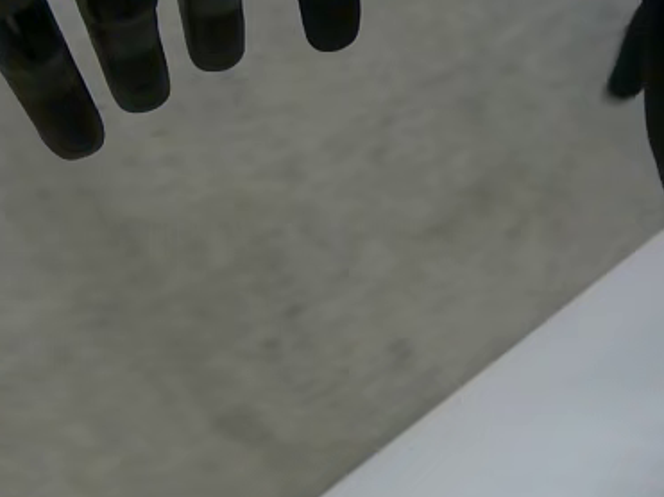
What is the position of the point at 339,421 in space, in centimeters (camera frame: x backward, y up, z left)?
(-69.5, -17.4, -0.7)

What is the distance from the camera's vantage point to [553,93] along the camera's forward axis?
863 mm

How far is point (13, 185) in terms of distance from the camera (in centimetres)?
63.1

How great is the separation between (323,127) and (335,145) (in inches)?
0.88

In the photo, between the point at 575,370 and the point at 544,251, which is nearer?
the point at 575,370

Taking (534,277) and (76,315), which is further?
(534,277)

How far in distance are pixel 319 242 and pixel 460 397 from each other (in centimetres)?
21.7

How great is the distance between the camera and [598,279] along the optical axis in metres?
0.84

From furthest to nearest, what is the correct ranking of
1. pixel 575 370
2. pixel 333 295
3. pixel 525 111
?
pixel 525 111, pixel 333 295, pixel 575 370

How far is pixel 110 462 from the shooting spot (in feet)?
2.02

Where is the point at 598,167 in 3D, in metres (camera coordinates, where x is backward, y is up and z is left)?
(-0.869, 0.099, -0.329)

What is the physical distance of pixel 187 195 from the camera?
683 millimetres

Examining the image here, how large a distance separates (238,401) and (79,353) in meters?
0.15

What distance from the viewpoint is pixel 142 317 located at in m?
0.65

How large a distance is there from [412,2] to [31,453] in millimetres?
610

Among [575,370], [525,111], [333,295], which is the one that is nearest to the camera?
[575,370]

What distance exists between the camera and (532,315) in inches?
31.36

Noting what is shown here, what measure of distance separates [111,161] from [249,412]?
267mm

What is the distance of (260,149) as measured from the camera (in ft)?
2.35

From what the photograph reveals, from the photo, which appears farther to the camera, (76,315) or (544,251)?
(544,251)

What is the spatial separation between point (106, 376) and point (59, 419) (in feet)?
0.17

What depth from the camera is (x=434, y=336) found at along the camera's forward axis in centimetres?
74.9

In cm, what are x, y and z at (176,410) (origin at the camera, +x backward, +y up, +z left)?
(-64.2, -15.0, 14.4)
